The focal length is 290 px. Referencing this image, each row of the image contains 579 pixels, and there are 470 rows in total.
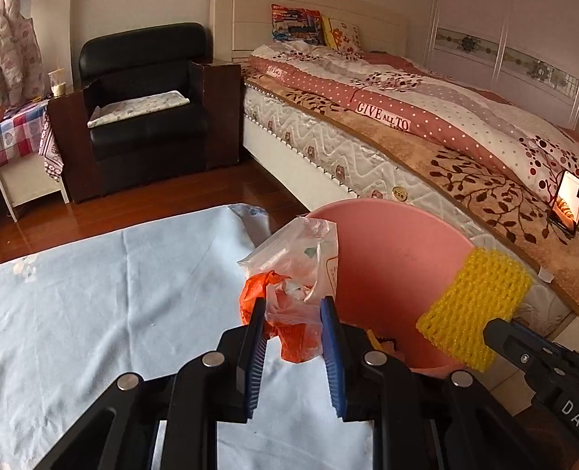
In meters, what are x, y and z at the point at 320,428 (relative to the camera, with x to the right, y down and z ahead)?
(0.021, 0.135, 0.165)

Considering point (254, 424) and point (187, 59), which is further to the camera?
point (187, 59)

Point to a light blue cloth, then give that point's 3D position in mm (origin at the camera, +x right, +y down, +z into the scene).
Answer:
[80, 305], at (-206, 69, 220)

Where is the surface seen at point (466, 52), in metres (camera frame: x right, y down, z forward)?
(1.773, -1.841, 2.017)

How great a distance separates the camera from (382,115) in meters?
0.67

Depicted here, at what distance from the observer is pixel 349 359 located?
80 millimetres

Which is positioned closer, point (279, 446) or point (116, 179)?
point (279, 446)

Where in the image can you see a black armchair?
[147,137]

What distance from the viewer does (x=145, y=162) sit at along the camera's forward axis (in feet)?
3.84

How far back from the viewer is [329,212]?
12.31 inches

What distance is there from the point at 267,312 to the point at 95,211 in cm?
132.6

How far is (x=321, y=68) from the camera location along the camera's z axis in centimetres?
98.4

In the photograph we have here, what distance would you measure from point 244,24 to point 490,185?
174.5 centimetres

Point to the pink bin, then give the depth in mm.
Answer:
(393, 258), 365 mm

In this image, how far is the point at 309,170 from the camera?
0.97 metres

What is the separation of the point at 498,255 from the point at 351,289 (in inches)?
9.82

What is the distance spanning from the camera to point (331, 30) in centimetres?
164.4

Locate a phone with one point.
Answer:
(568, 204)

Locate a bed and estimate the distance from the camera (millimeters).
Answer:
(436, 143), 582 millimeters

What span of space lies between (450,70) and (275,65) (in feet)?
7.63

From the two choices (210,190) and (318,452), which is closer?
(318,452)

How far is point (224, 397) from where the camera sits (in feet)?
0.23
